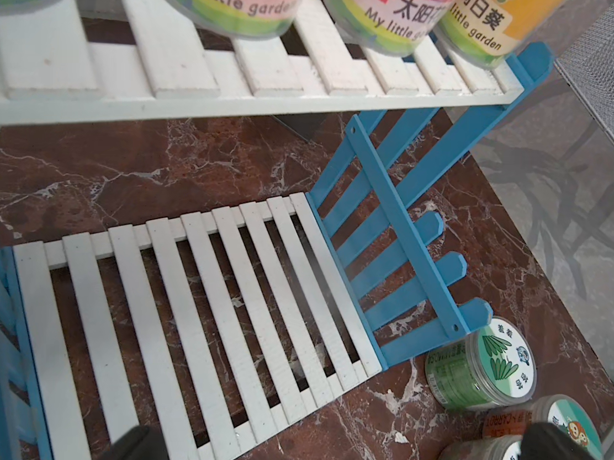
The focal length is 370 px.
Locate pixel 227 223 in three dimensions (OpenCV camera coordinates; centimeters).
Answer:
(-8.1, -0.6, 39.7)

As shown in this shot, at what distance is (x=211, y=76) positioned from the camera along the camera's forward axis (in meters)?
0.120

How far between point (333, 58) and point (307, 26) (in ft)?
0.056

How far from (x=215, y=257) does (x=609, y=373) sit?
68.5 cm

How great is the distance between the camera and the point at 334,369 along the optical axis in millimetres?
377

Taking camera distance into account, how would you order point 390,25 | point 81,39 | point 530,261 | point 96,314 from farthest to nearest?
1. point 530,261
2. point 96,314
3. point 390,25
4. point 81,39

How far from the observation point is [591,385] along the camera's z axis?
0.515 metres

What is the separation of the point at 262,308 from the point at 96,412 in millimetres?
148

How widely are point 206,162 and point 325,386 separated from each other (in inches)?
10.53

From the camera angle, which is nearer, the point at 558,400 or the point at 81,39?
the point at 81,39

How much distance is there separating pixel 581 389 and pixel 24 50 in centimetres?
67.4

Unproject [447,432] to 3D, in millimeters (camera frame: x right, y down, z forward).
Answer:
(158, 211, 398)

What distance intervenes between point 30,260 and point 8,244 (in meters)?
0.036

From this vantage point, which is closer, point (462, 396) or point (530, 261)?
point (462, 396)

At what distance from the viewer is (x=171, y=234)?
369mm

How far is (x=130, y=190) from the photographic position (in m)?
0.395

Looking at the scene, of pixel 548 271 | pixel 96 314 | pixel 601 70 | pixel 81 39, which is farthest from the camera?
pixel 548 271

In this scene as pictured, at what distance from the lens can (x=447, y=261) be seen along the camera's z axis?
291 millimetres

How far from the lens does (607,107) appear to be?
0.465 m

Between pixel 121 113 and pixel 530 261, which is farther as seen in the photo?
pixel 530 261

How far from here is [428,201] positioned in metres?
0.565

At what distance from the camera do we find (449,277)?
0.293 m

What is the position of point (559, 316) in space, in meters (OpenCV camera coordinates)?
(0.408, 0.130, 0.560)
